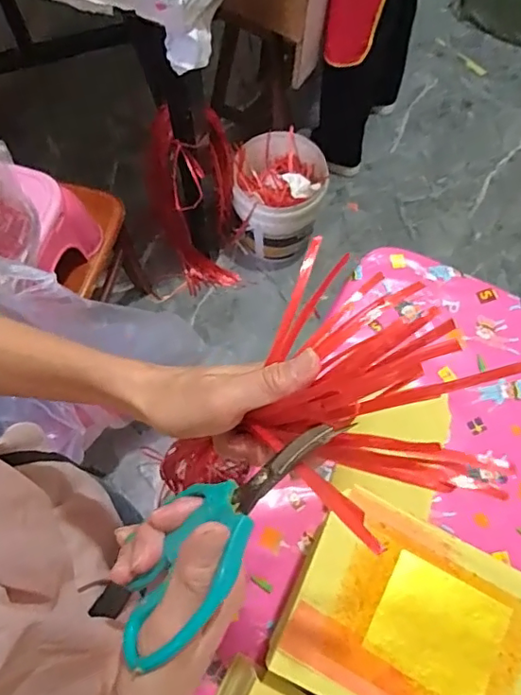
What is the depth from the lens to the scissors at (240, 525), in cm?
27.9
